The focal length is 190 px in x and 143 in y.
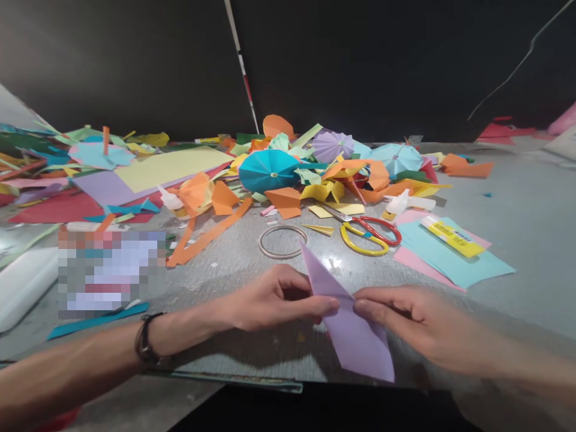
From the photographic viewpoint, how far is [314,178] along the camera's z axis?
0.429 metres

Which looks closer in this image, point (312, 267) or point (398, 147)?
point (312, 267)

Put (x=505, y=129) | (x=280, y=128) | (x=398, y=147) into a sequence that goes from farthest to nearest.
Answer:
(x=505, y=129) → (x=280, y=128) → (x=398, y=147)

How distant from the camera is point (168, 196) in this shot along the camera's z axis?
370 millimetres

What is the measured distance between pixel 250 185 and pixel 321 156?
0.219 metres

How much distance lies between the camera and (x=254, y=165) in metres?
0.409

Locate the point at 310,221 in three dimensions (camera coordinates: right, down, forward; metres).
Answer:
(0.046, 0.014, 0.391)

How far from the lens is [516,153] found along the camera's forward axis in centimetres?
59.9

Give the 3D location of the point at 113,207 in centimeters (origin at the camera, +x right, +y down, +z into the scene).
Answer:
(-36.6, -2.4, 43.9)

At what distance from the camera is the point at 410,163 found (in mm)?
469

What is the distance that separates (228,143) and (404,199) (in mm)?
631

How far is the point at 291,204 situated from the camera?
41.7 centimetres

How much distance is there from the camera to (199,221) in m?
0.414

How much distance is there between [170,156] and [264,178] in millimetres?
427

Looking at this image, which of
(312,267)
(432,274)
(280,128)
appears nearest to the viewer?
(312,267)

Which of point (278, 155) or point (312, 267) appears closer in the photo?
point (312, 267)

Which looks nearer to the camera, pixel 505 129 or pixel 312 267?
pixel 312 267

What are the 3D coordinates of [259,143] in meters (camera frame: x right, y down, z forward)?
(-0.076, -0.264, 0.533)

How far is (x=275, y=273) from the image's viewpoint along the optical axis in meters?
0.207

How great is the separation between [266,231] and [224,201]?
12.7 cm

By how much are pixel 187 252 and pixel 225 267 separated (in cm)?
8.4

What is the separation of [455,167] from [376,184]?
0.298m

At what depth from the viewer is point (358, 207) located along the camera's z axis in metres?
0.406
